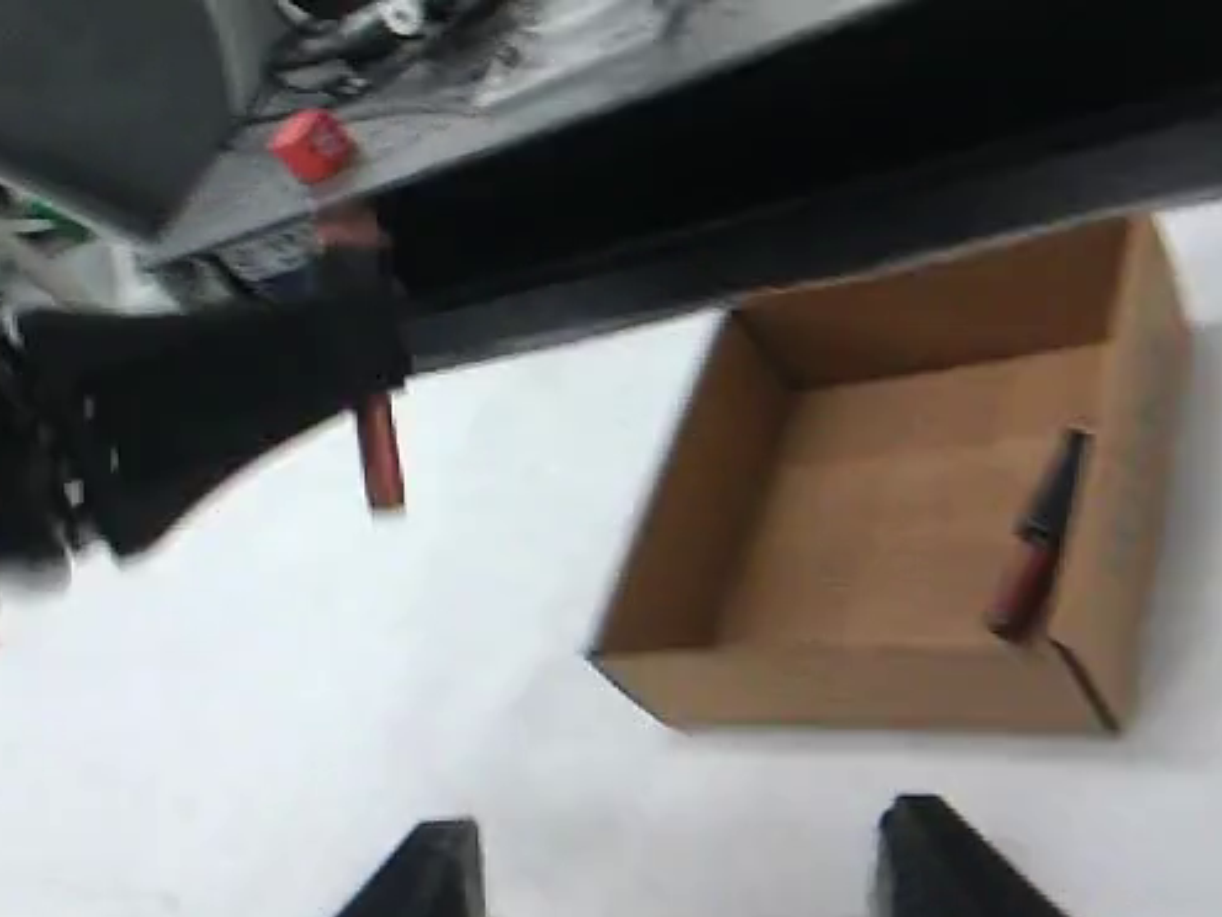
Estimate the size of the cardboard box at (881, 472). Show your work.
Physical size ≈ 15.6 cm
Edge pixels: (663, 469), (1166, 476)
Size in pixels = √((1166 − 663)² + (476 − 469)²) = 503 px
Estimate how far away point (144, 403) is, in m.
0.256
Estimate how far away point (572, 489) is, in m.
0.504
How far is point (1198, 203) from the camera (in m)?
0.427
